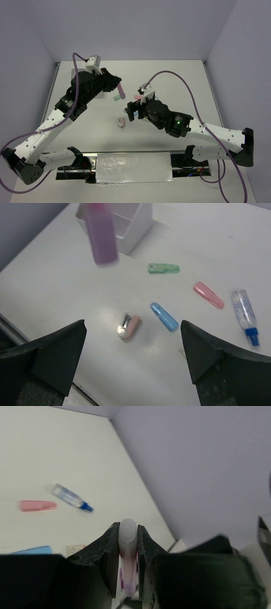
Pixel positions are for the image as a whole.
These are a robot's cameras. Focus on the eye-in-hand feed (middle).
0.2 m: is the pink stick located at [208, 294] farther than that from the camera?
yes
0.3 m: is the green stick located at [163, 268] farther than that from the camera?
yes
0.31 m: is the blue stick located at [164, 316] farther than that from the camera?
yes
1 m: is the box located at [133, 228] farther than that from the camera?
no
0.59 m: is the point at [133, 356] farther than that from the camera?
no
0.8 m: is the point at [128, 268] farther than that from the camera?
no
